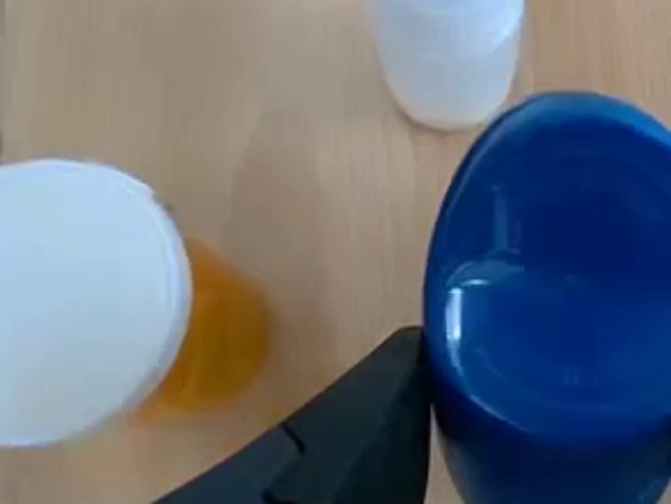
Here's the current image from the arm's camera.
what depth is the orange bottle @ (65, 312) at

Around 125 mm.

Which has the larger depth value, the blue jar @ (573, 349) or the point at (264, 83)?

The point at (264, 83).

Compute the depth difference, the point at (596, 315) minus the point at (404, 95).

Around -93 mm.

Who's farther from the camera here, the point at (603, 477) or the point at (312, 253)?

The point at (312, 253).

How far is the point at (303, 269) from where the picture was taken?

Around 191 mm.

